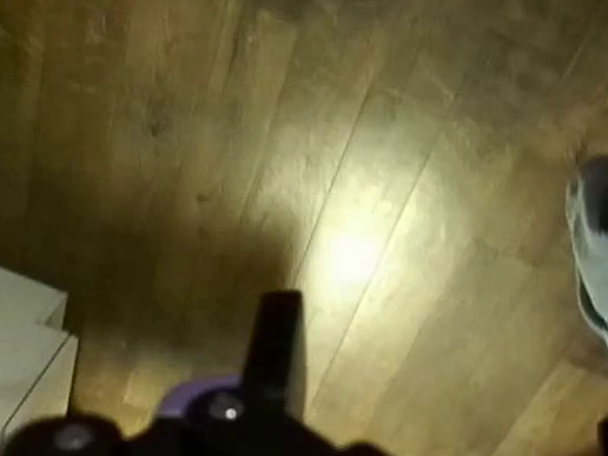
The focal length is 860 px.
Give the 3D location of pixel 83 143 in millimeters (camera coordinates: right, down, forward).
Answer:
(-404, -156, 1646)

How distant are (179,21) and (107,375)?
0.94m

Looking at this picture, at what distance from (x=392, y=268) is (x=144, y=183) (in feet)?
1.62

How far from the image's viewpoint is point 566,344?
64.24 inches

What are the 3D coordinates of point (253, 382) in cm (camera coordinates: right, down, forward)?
(-0.7, 2.2, 12.6)

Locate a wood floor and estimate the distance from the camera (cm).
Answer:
(284, 57), 142.1 cm

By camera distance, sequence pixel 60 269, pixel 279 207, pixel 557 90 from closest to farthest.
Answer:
1. pixel 557 90
2. pixel 279 207
3. pixel 60 269

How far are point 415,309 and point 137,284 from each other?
0.58 m

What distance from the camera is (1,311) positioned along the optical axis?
75.76 inches

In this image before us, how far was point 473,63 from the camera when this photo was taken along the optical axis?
4.371 ft

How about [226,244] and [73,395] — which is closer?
[226,244]

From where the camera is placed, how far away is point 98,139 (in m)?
1.63

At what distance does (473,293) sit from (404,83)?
45.4cm

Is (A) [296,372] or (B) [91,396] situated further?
(B) [91,396]

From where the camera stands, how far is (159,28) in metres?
1.46

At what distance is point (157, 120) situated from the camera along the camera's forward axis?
61.70 inches

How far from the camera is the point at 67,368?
199.7cm

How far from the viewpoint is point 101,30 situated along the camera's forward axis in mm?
1490
